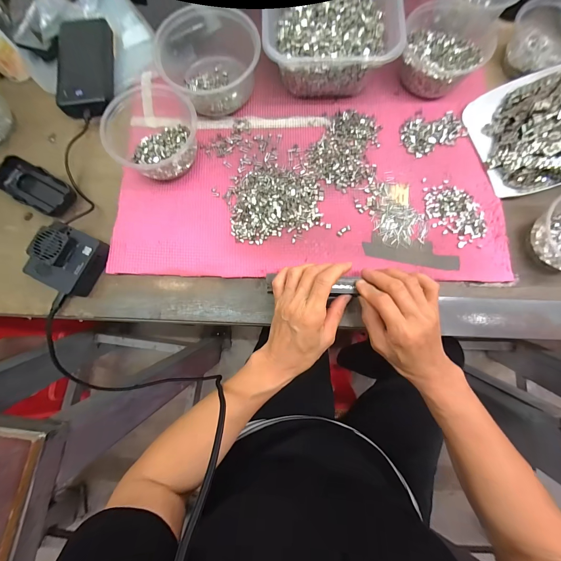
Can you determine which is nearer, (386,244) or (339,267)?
(339,267)

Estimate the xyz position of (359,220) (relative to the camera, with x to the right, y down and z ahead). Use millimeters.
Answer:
(106, -81, 363)

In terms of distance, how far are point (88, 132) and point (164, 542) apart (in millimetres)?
509

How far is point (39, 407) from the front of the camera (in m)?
0.84

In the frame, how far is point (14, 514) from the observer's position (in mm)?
347

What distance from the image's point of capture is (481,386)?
0.54m

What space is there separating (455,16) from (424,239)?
33.1 cm

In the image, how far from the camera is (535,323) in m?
0.34

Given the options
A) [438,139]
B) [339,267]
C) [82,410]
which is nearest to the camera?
[339,267]

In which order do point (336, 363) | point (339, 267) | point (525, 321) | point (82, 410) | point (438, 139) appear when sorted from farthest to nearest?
point (336, 363), point (82, 410), point (438, 139), point (525, 321), point (339, 267)

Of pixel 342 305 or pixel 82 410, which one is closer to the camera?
pixel 342 305

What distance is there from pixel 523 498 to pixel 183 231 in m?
0.47

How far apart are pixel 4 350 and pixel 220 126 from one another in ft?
3.99

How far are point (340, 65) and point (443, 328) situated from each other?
1.175ft

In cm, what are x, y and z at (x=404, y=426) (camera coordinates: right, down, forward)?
(24.5, 28.9, 53.3)

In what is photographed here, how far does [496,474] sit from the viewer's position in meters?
0.27

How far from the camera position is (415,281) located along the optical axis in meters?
0.30

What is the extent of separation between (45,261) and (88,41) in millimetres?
339

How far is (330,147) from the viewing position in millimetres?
382

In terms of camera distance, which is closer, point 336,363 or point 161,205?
point 161,205

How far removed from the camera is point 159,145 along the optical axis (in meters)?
0.37

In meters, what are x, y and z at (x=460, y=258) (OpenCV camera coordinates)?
(0.232, -0.028, 0.348)

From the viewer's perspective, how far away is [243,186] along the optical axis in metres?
0.37
